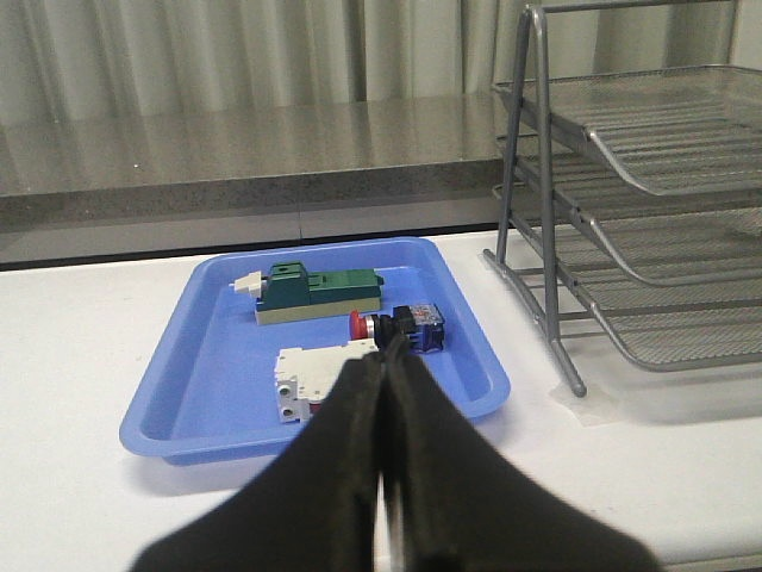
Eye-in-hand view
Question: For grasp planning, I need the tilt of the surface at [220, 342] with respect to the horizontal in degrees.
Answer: Around 1 degree.

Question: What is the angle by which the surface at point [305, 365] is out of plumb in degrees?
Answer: Around 89 degrees.

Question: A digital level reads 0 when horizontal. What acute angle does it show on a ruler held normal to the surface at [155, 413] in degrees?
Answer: Around 26 degrees.

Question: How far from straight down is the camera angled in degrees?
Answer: Around 64 degrees.

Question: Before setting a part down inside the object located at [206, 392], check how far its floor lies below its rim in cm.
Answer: Around 2.9 centimetres.

